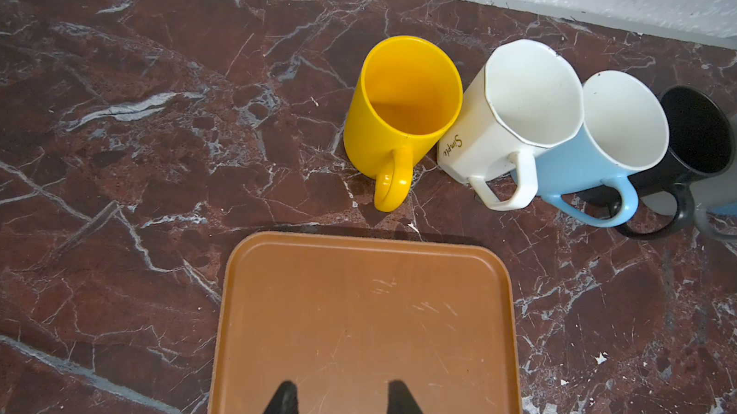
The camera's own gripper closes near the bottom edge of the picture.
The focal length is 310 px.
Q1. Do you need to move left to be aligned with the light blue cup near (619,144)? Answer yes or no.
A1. no

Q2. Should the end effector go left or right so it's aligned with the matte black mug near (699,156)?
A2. right

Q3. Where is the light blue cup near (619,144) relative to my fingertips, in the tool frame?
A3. right: 0.252 m, then up: 0.022 m, then forward: 0.214 m

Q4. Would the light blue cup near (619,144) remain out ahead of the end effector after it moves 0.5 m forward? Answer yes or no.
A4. no

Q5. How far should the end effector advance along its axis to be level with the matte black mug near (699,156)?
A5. 0.222 m

